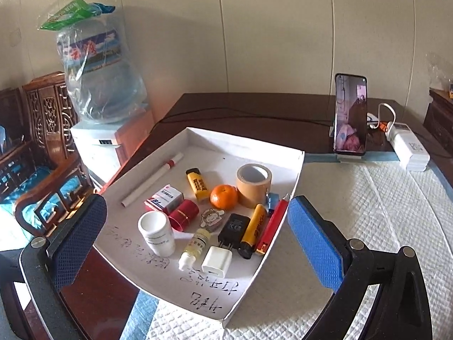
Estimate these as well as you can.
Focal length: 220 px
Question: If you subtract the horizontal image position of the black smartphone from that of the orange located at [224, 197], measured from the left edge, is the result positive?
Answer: no

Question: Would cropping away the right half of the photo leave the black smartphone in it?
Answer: no

